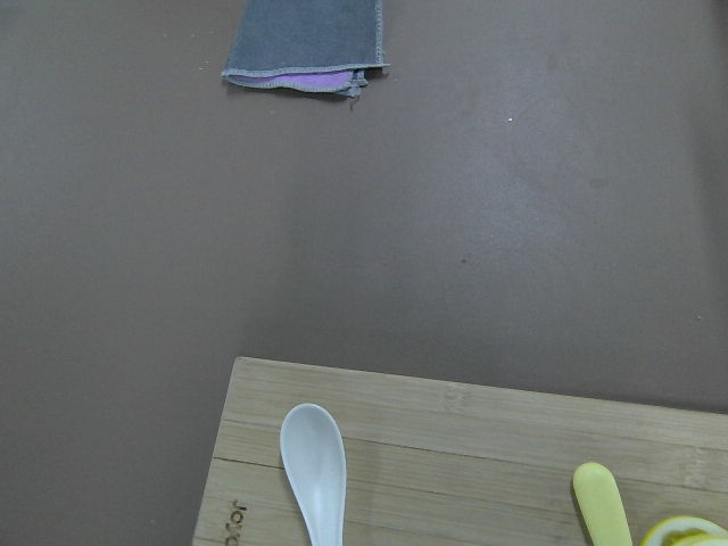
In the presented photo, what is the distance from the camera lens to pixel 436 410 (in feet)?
1.039

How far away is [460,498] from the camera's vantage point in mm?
297

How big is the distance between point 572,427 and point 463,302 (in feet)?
0.335

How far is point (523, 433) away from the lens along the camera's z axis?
306mm

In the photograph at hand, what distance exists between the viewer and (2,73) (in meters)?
0.486

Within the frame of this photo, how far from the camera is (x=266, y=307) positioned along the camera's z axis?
37.2 cm

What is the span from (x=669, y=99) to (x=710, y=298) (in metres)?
0.158

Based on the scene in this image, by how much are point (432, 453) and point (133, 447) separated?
0.196m

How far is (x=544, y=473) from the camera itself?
297 mm

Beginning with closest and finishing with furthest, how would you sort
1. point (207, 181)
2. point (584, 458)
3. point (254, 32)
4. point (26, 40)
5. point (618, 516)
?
point (618, 516), point (584, 458), point (207, 181), point (254, 32), point (26, 40)

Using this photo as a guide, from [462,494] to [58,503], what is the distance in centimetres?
25.7

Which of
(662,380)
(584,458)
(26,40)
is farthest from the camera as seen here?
(26,40)

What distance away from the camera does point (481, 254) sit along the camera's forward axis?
1.208 ft

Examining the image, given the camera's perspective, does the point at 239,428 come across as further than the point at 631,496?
Yes

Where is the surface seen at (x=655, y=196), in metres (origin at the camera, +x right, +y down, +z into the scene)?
(0.204, -0.053, 0.369)

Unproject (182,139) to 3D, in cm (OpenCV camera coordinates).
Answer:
(-15.1, -10.9, 43.4)

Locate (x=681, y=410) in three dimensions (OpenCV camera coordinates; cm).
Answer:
(18.2, 8.0, 30.1)

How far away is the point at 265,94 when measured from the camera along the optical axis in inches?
17.35

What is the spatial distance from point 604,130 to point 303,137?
0.230 meters

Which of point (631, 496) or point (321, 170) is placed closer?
point (631, 496)

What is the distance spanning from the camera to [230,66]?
445 mm

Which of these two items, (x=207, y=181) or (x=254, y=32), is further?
(x=254, y=32)

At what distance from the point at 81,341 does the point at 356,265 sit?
0.206m
